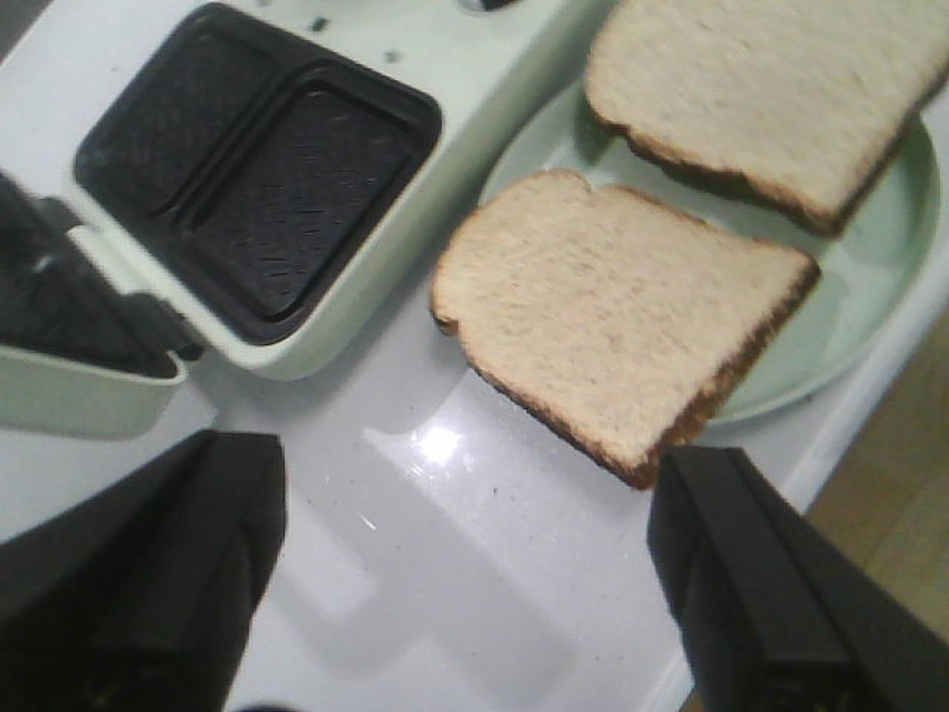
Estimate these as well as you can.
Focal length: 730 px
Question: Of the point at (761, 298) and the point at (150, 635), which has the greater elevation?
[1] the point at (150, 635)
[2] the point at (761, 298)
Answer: [1] the point at (150, 635)

